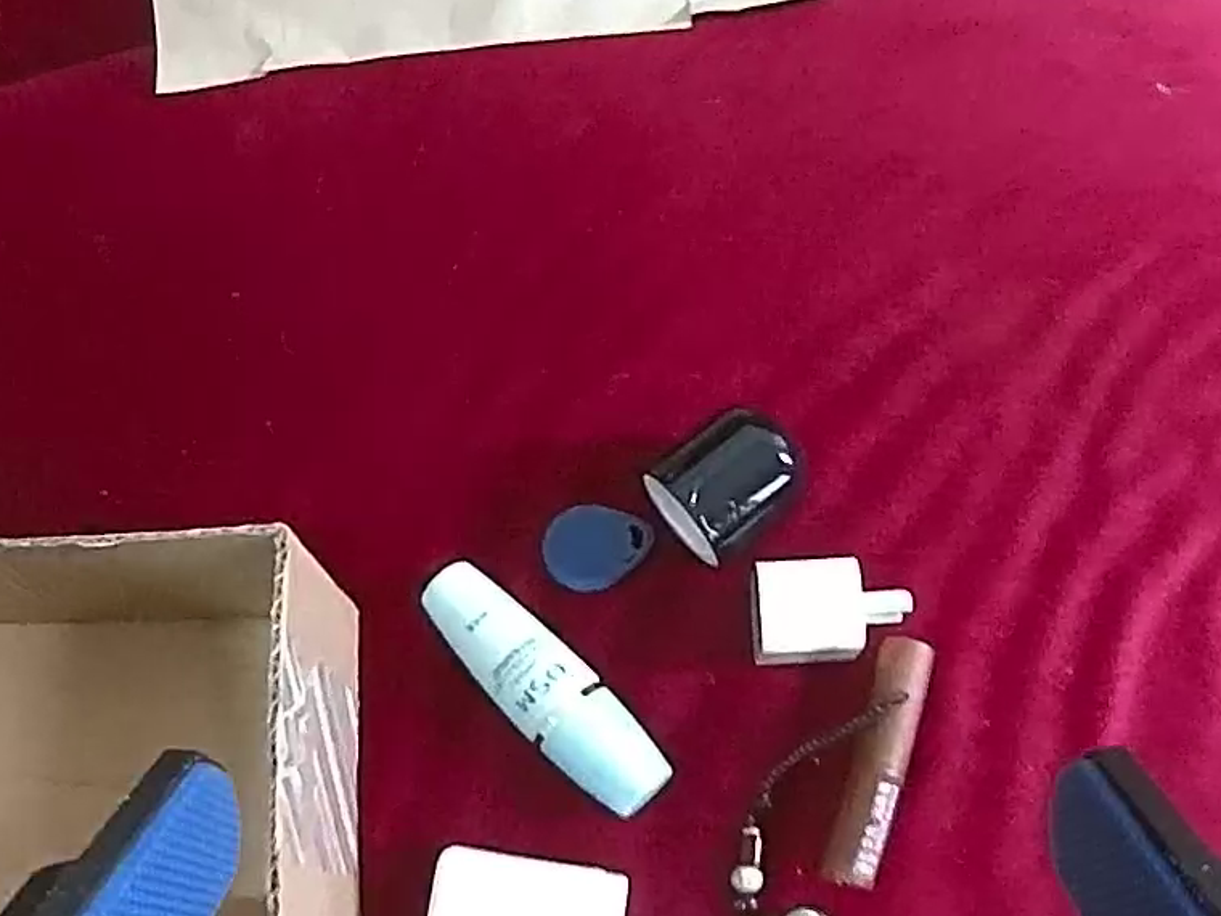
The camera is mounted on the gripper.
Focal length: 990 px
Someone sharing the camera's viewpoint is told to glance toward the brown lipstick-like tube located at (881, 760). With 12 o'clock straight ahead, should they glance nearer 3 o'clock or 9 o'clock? 3 o'clock
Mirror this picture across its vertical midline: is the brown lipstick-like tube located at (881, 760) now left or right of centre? Left
